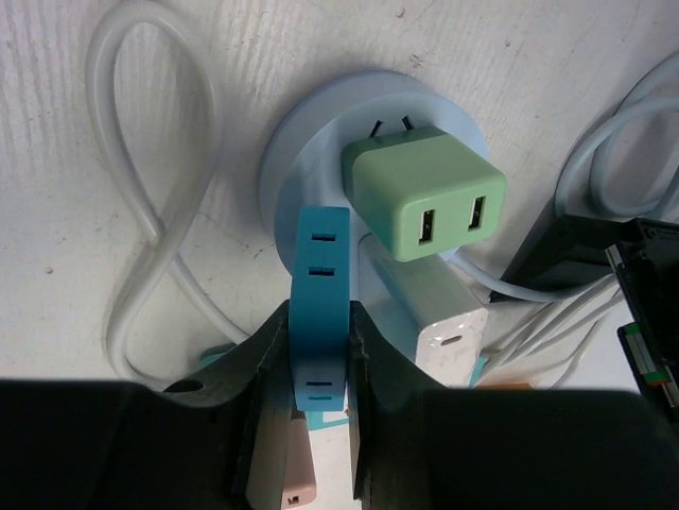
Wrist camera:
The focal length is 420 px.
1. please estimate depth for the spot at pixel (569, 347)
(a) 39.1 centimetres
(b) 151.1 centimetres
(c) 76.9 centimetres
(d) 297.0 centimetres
a
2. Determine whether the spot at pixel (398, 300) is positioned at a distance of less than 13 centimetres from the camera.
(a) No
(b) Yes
a
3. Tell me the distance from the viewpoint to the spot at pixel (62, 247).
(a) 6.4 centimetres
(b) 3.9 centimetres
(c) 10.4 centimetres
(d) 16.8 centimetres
d
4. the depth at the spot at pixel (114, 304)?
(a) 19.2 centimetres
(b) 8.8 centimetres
a
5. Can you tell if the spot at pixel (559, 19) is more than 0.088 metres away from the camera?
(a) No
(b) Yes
b
